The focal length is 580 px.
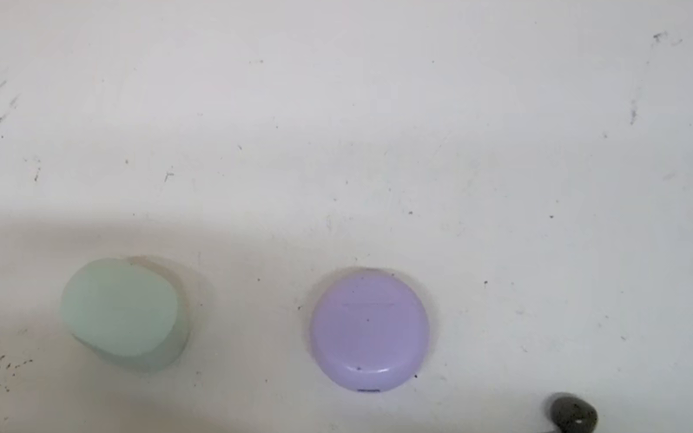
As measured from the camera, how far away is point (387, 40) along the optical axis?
359 millimetres

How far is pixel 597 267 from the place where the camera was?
0.893ft

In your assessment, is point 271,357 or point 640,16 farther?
point 640,16

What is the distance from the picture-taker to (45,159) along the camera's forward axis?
328mm

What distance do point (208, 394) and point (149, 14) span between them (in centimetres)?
25.4

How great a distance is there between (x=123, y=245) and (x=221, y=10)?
0.548ft

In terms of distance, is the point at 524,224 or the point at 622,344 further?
the point at 524,224

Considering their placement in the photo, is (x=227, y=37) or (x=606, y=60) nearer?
(x=606, y=60)

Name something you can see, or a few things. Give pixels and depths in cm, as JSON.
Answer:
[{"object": "lilac case", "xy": [372, 330], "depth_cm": 24.0}, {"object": "bench", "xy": [571, 78], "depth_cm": 33.2}, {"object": "mint case", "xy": [124, 325], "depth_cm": 23.9}]

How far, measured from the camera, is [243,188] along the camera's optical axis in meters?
0.308

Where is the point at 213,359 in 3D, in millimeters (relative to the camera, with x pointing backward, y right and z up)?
(-255, -61, -61)

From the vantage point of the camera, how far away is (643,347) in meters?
0.252

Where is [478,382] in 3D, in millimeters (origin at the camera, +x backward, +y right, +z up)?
(-246, 53, -65)

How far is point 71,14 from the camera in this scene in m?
0.398

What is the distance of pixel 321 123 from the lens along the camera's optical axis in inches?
12.90

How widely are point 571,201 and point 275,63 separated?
0.576ft

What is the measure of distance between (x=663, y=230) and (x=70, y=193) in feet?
0.954

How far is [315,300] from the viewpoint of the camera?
27.0 centimetres
